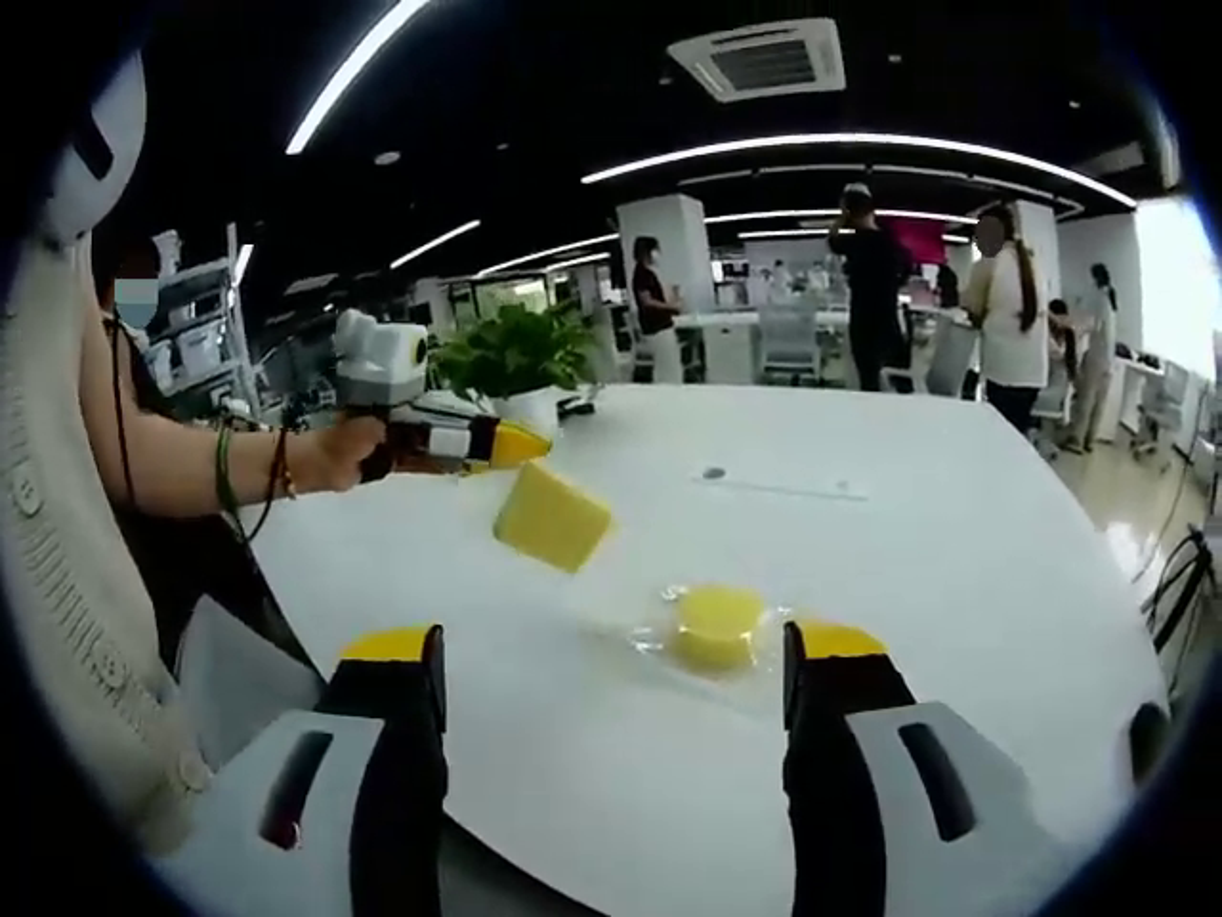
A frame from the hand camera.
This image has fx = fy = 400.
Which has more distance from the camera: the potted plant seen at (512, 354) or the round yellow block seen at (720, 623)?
The potted plant.
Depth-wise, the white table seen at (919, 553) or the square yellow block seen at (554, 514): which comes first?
The square yellow block.
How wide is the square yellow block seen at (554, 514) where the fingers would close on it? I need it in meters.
About 0.084 m.
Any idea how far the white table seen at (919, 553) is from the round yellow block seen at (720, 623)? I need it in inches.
About 11.1 in.
